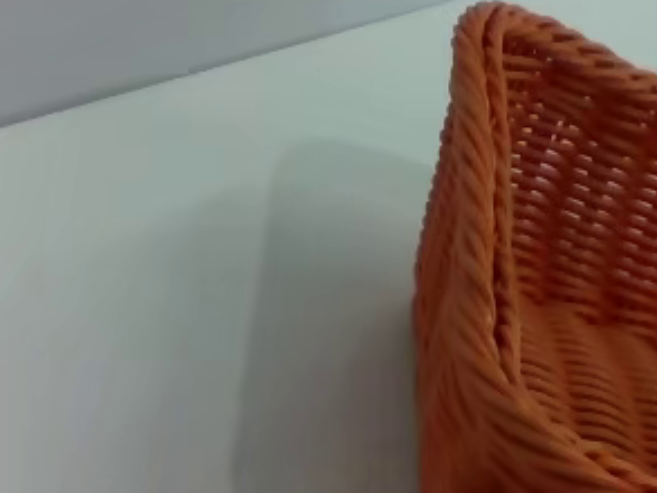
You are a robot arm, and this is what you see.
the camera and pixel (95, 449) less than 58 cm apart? Yep.
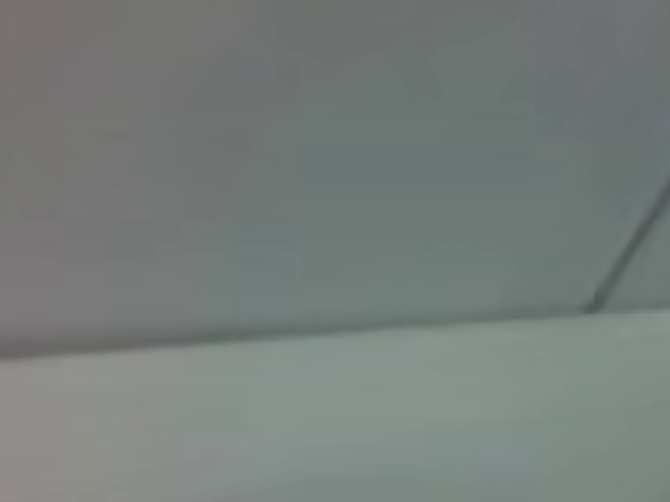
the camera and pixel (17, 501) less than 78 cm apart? Yep.
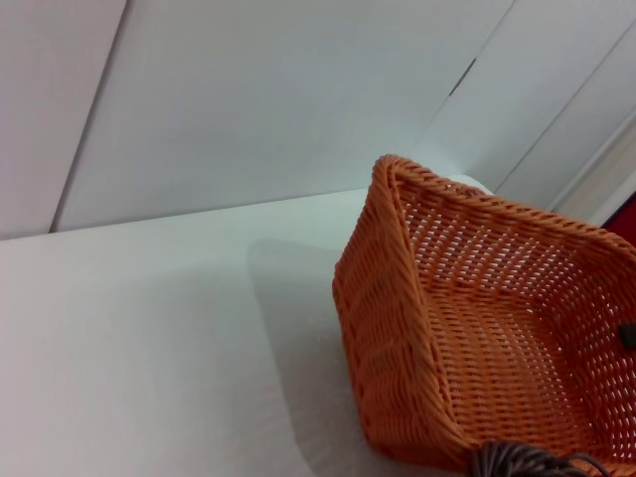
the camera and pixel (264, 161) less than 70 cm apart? Yep.
